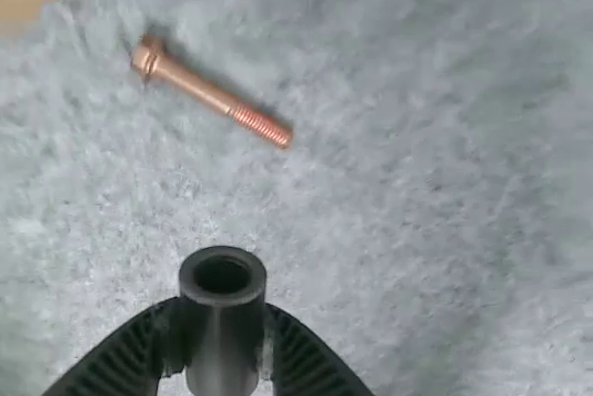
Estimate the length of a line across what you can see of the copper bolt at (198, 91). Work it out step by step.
Physical size ≈ 7.4 cm
Edges: (135, 48), (281, 148)
Size in the image = √((281 - 135)² + (148 - 48)²) = 177 px
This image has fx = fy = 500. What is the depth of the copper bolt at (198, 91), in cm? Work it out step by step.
Depth = focal length × physical size / size in the image = 500 × 7.4 / 177 = 20.9 cm
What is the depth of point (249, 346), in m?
0.116
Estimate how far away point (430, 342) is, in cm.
24.8
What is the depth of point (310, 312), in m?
0.251
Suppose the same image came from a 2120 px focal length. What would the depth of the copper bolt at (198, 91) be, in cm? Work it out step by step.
Depth = focal length × physical size / size in the image = 2120 × 7.4 / 177 = 88.6 cm
